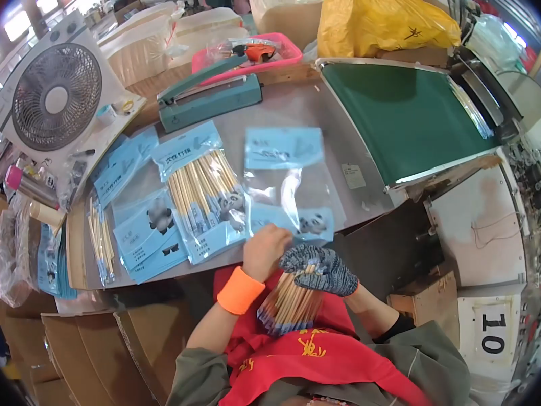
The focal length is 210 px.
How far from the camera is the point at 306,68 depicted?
1.859ft

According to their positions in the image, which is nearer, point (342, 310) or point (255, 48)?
point (342, 310)

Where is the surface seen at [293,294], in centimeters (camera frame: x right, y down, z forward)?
(3.9, 15.6, 33.1)

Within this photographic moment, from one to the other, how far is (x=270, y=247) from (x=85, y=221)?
1.856 ft

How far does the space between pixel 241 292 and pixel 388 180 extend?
14.38 inches

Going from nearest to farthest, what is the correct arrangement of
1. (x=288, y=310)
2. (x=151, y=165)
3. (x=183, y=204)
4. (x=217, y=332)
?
(x=217, y=332) < (x=288, y=310) < (x=183, y=204) < (x=151, y=165)

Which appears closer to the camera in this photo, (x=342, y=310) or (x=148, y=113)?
(x=342, y=310)

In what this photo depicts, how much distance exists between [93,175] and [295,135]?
658mm

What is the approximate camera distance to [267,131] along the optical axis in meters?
0.52

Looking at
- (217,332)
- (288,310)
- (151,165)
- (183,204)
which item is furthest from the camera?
(151,165)

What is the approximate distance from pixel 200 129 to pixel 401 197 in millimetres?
552

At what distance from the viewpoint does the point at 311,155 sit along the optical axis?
503 millimetres

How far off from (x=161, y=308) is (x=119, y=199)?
405mm

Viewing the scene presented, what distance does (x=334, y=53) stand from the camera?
0.56m

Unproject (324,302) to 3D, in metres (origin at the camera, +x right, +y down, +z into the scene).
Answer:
(0.127, 0.238, 0.446)

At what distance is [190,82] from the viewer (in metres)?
0.45

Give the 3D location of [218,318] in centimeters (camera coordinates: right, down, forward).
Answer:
(-9.0, 20.0, 31.2)

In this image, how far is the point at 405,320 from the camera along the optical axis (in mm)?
299

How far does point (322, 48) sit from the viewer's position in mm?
580

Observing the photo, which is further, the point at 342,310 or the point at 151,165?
the point at 151,165

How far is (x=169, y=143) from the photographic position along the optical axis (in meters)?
0.50

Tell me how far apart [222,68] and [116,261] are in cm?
57.1

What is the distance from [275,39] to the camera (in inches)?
24.49
